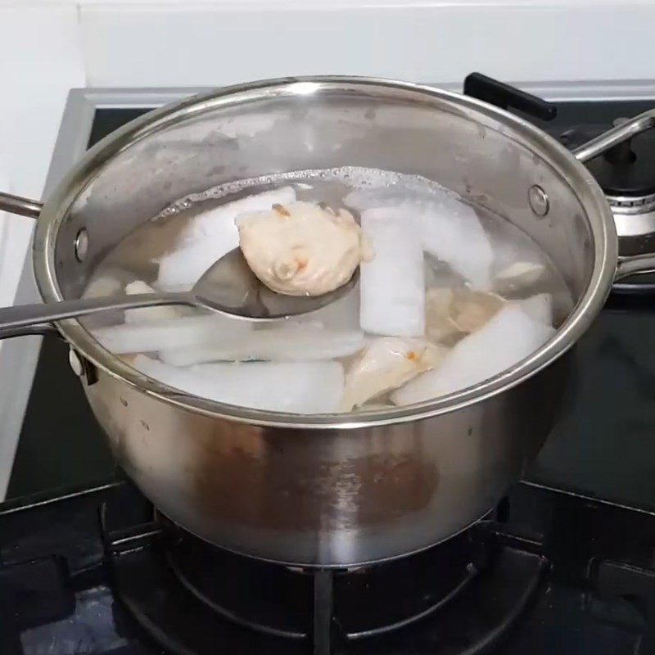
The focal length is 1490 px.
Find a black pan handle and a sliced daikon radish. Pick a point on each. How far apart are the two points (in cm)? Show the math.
Black pan handle: pixel (508, 97), depth ≈ 78.7 cm
Sliced daikon radish: pixel (257, 383), depth ≈ 62.7 cm
Offset in the image plane ≈ 19.2 cm
Depth offset = 78.7 - 62.7 = 16.0 cm
Total distance = √(offset in the image plane² + depth offset²) = √(19.2² + 16.0²) = 25.0 cm
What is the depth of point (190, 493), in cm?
59.5
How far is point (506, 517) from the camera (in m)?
0.670
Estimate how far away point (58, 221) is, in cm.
63.3
